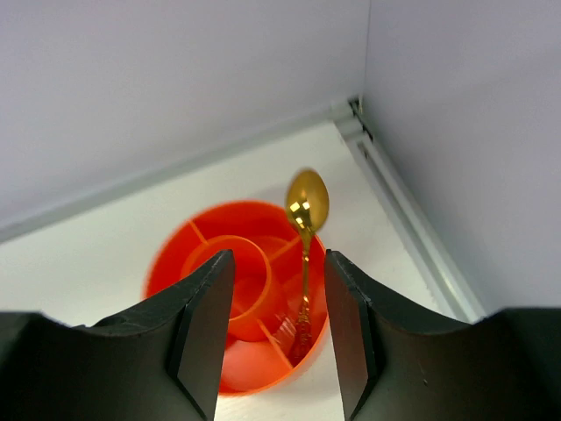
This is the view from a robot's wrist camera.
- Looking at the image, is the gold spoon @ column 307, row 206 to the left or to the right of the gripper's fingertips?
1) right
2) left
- 1
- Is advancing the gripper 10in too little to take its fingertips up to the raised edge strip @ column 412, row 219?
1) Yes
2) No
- 2
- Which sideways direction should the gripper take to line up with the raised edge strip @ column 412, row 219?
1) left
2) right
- 2
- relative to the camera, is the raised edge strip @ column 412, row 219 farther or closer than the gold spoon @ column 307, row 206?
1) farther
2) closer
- 1
